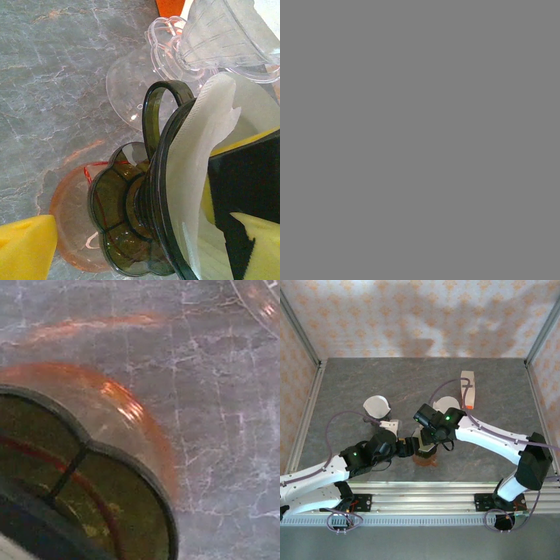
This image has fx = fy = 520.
In the comparison between pixel [180, 374] and pixel [12, 405], the closer to the camera is pixel [12, 405].
As the crow flies, pixel [276, 334] to pixel [12, 405] is 12.5 centimetres.
The distance separating pixel [180, 374] and pixel [235, 462] is roughly 4.4 centimetres.
Pixel [26, 310] lies at roughly 21.4 centimetres from the camera.
The image puts pixel [276, 334] at a depth of 21.0 centimetres.
In this image, the depth of pixel [66, 305] is roughly 21.3 centimetres.
From pixel [66, 305] to pixel [196, 534] it is 11.2 centimetres.
Relative to the camera, pixel [235, 462] sits at a depth of 22.0 centimetres.
